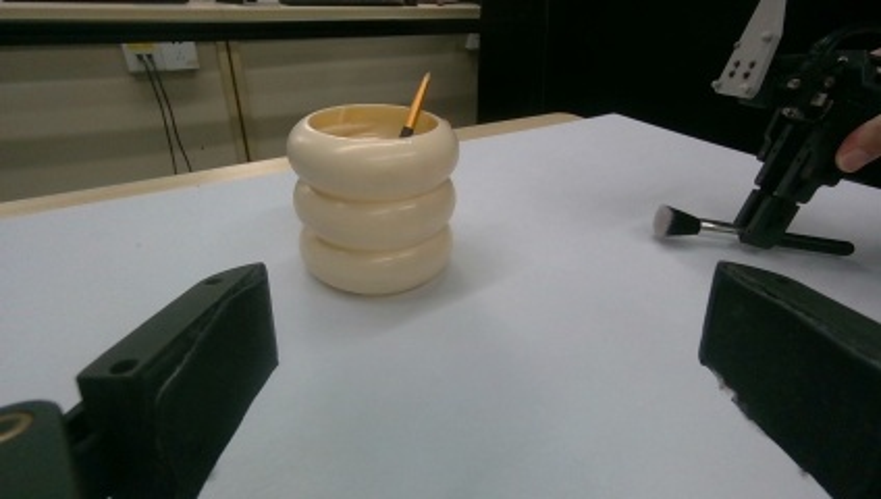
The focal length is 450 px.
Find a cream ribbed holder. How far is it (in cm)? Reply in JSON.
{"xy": [375, 192], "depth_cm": 24.3}
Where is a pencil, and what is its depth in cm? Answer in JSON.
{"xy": [416, 98], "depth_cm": 29.0}
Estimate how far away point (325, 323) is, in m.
0.258
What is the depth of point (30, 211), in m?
0.400
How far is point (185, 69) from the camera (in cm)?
126.4
